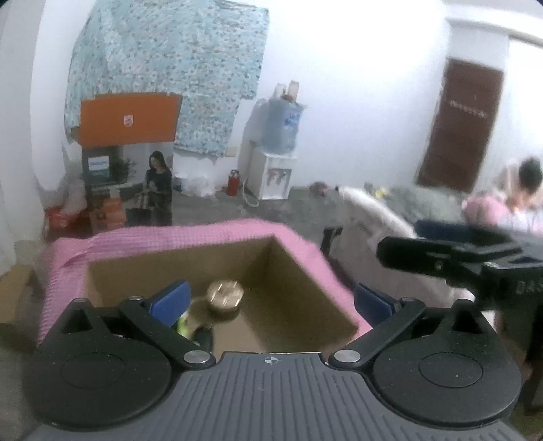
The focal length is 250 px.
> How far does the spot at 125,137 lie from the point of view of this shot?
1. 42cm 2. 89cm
2
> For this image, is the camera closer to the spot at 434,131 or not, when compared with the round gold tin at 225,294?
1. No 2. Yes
1
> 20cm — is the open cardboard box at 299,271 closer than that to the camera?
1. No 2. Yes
1
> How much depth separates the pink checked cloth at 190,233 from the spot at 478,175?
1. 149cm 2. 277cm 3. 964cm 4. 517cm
1
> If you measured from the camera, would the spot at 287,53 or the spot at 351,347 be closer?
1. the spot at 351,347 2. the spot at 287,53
1
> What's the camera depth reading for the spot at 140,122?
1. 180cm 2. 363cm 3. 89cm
3
